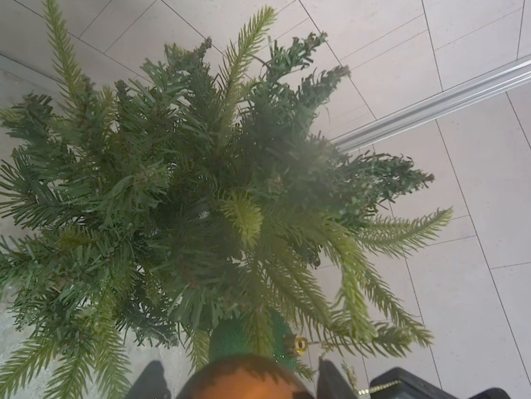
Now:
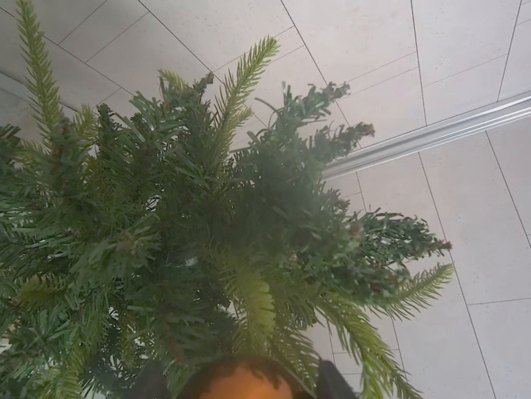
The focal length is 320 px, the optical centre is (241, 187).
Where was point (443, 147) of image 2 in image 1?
[461, 112]
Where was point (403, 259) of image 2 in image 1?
[392, 195]
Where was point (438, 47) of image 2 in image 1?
[446, 6]
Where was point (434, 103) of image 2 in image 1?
[448, 66]
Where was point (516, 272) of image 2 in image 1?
out of view
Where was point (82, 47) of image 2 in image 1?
[100, 38]
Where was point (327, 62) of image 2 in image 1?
[333, 33]
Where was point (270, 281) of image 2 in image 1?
[263, 207]
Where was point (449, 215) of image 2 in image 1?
[469, 180]
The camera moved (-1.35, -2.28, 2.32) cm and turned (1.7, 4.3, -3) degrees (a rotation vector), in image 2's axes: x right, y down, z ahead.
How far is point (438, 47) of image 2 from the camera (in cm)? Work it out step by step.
In image 1: (446, 6)
Lens distortion: small, but non-square pixels can throw off triangulation
Estimated depth ≈ 45.1 cm
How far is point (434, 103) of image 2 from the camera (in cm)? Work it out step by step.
In image 1: (448, 66)
Lens distortion: small, but non-square pixels can throw off triangulation
Estimated depth ≈ 57.1 cm
